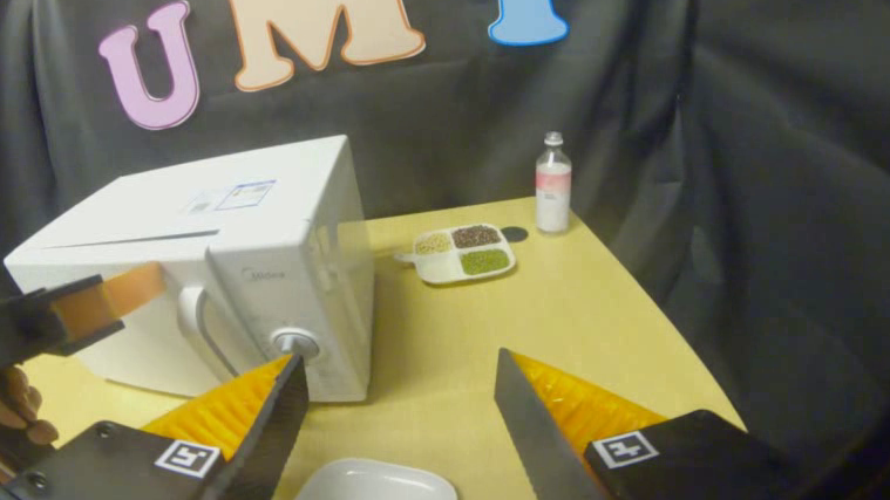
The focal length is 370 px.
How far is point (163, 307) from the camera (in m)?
0.274
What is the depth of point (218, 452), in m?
0.064
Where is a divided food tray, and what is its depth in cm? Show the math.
Position in the image: (464, 252)
Endpoints: (410, 263), (509, 246)
Apparent span = √((509 − 410)² + (263 − 246)²) = 100 px
Actual span ≈ 15.9 cm
Depth = focal length × actual span / apparent span = 370 × 15.9 / 100 = 58.8 cm
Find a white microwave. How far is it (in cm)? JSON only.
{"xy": [245, 220], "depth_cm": 28.0}
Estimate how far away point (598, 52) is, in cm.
58.0
